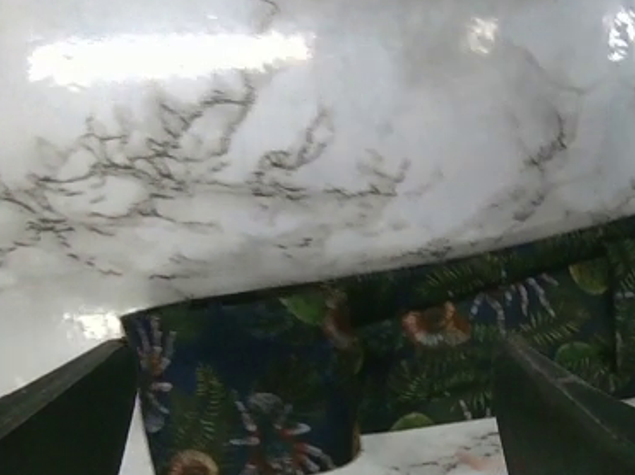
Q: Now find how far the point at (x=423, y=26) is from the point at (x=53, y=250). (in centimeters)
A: roughly 14.3 cm
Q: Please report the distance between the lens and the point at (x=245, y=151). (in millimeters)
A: roughly 223 mm
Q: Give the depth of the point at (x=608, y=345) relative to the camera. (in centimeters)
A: roughly 22.0 cm
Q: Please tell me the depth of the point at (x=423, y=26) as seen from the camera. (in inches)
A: roughly 8.4 in
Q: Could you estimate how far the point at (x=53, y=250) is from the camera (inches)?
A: roughly 9.0 in
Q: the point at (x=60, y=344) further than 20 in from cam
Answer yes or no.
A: no
